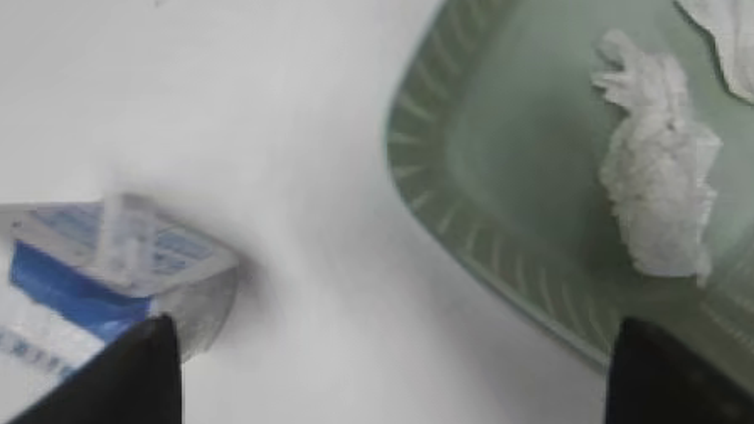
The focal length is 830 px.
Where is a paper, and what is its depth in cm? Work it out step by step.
Location: (663, 153)
Edges: (653, 55), (668, 276)
Span in pixels = √((668 - 653)² + (276 - 55)²) = 222 px
Physical span ≈ 8.6 cm
Depth = focal length × physical span / span in pixels = 830 × 8.6 / 222 = 32.2 cm
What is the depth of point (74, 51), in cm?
34.3
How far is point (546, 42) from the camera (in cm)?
33.6
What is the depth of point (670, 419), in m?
0.10
